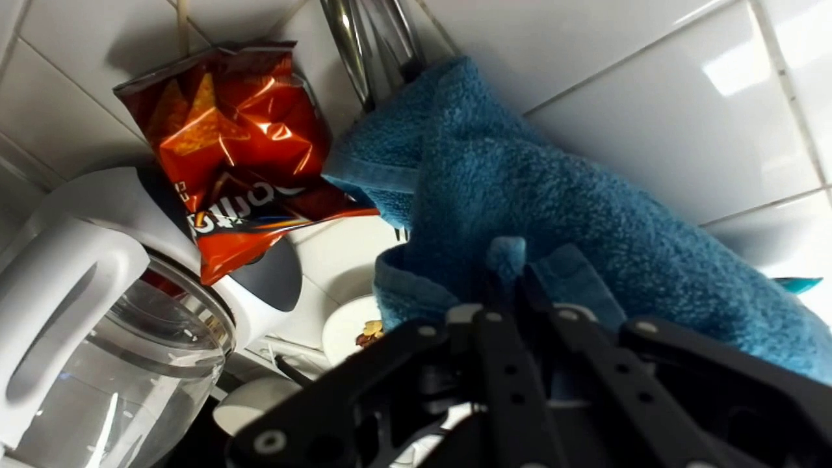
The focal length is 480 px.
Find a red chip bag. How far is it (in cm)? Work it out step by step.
Position in the image: (240, 143)
Endpoints: (200, 53), (284, 235)
Apparent span = sqrt((284 - 200)^2 + (235 - 53)^2) = 200 px
Physical span ≈ 10.6 cm
Distance = focal length * physical span / apparent span = 480 * 10.6 / 200 = 25.4 cm
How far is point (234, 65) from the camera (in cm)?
24.5
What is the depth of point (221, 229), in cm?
26.7
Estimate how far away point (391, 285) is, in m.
0.171
